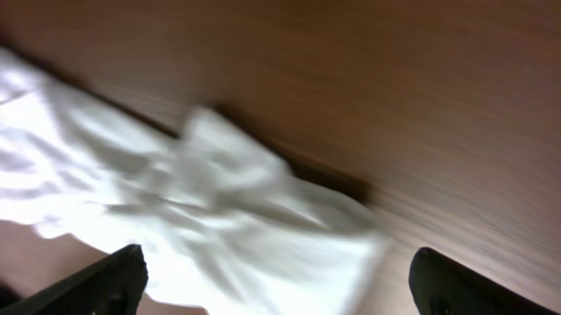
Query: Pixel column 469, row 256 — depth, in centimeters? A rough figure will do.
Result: 20 cm.
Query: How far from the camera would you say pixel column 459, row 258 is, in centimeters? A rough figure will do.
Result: 20 cm.
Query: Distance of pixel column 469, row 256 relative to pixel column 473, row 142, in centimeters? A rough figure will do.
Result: 8 cm.
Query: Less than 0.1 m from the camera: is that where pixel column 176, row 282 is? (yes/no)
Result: No.
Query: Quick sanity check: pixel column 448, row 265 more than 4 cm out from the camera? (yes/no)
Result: Yes.
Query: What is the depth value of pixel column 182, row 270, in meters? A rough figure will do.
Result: 0.26 m.
